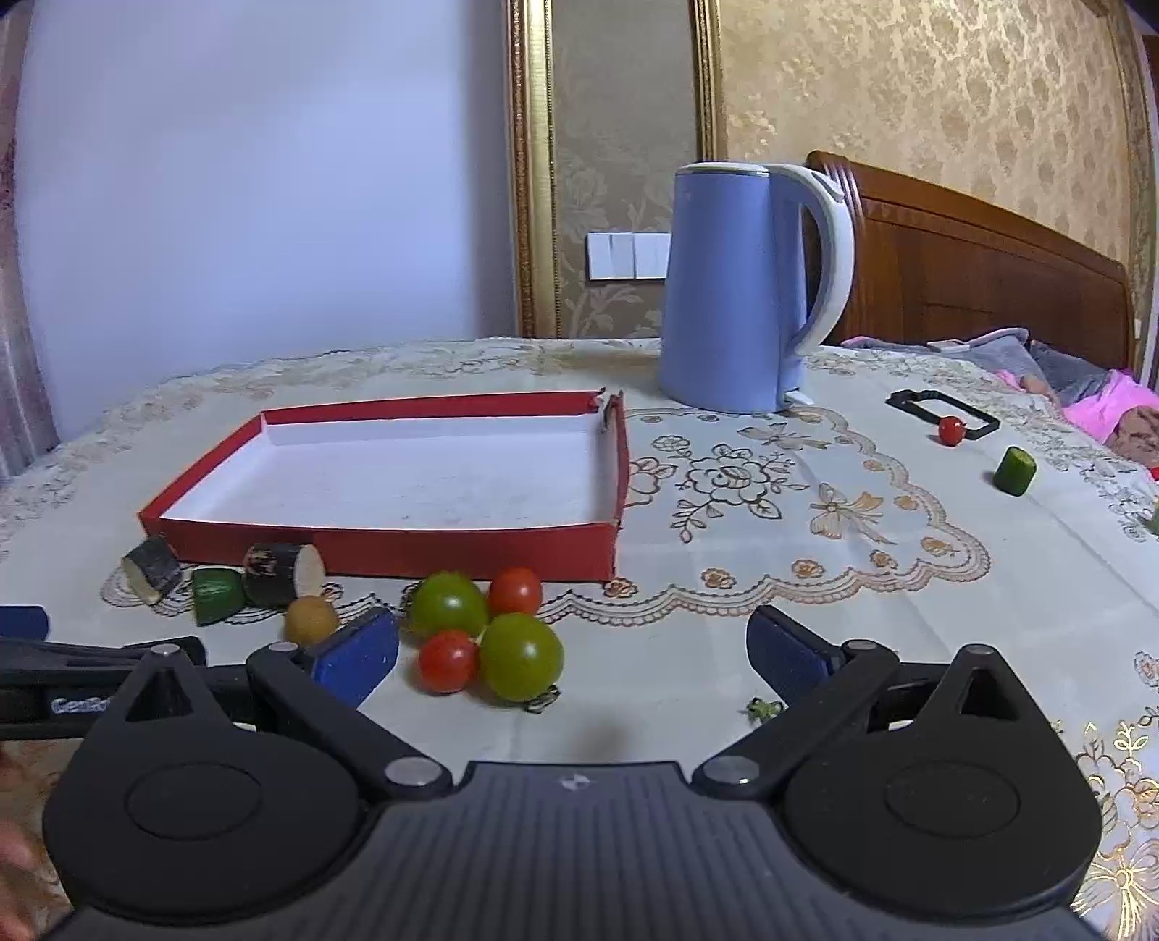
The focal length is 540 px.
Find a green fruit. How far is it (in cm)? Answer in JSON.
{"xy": [521, 651], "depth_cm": 19.9}
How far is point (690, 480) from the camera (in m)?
0.371
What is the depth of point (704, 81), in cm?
80.3
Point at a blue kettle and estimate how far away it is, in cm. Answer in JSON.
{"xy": [738, 331], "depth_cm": 45.2}
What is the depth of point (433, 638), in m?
0.214
